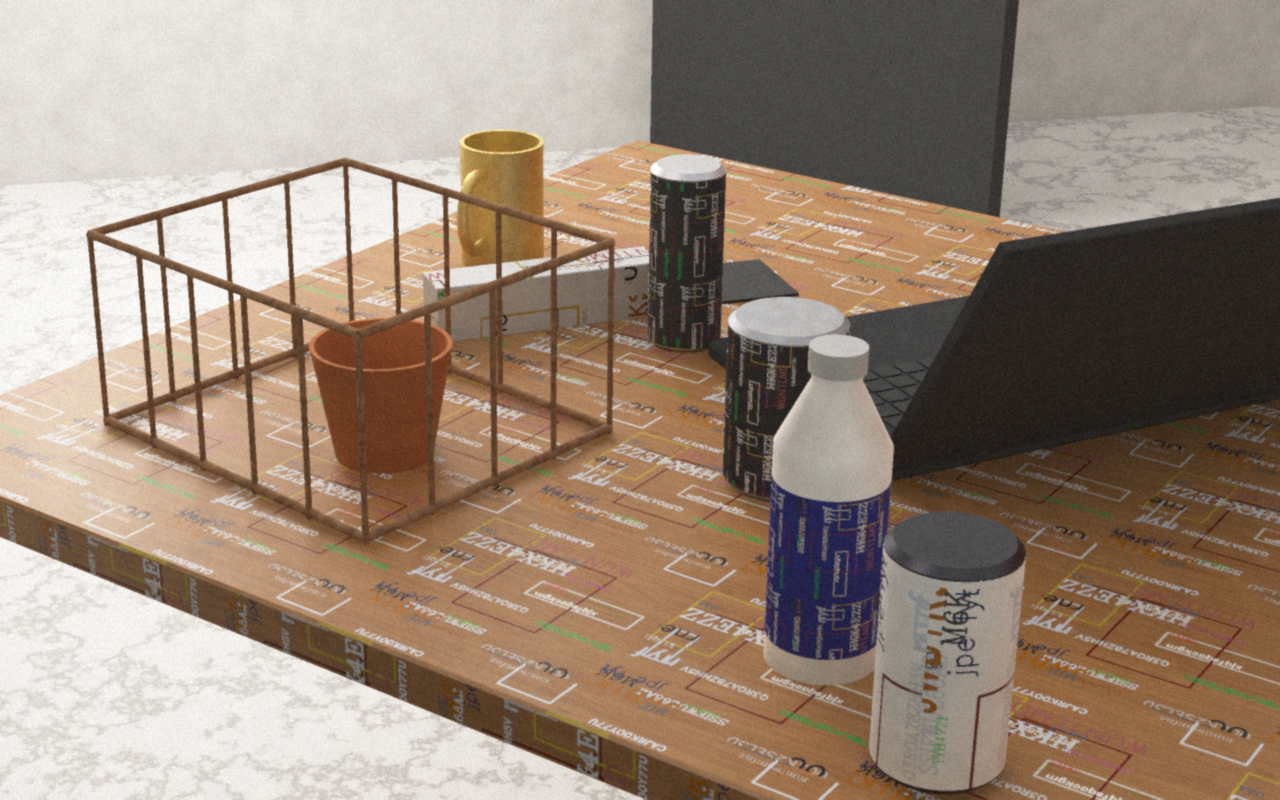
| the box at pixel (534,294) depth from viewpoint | 1.54 m |
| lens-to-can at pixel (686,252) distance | 1.48 m |
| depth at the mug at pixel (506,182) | 1.63 m |
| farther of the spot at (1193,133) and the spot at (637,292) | the spot at (1193,133) |
